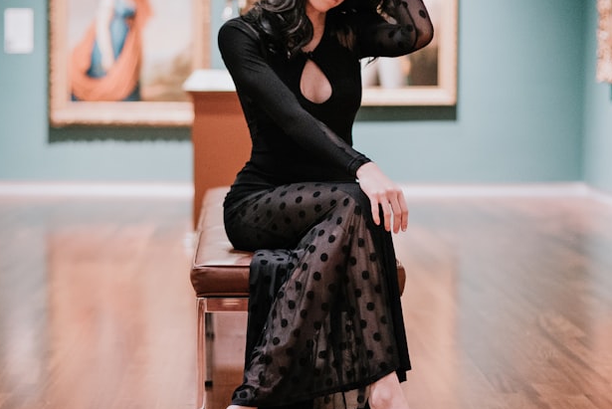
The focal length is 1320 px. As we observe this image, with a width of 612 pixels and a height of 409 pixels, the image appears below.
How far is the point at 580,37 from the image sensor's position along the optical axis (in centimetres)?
1405

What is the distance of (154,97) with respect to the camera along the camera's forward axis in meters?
13.8

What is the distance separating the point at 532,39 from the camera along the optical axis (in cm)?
1404

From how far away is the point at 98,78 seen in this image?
45.2 ft

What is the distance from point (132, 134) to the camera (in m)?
13.9

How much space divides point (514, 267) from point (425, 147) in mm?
5651

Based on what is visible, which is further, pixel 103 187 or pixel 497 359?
pixel 103 187

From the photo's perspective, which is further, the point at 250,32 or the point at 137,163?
the point at 137,163

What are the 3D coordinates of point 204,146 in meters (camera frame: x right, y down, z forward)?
(-0.73, -0.42, 9.47)

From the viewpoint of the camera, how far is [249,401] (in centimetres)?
385

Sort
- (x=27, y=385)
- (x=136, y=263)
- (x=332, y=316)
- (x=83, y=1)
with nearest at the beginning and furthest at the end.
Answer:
1. (x=332, y=316)
2. (x=27, y=385)
3. (x=136, y=263)
4. (x=83, y=1)

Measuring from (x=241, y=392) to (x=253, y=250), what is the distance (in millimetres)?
609

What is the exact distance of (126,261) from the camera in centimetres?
861

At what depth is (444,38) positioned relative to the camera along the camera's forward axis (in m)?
13.9

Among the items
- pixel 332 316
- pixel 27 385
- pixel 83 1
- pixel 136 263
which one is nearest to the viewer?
pixel 332 316

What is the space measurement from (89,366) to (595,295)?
3.17 meters

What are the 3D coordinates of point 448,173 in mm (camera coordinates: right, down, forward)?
(1517, -330, 14139)

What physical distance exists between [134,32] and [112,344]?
27.1ft

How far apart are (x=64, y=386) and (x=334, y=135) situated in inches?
67.3

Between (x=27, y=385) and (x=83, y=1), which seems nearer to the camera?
(x=27, y=385)

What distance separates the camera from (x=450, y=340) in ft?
19.9

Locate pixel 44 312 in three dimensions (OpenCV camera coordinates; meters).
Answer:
(-1.33, 0.55, 6.67)

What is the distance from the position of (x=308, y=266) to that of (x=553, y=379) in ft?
5.82
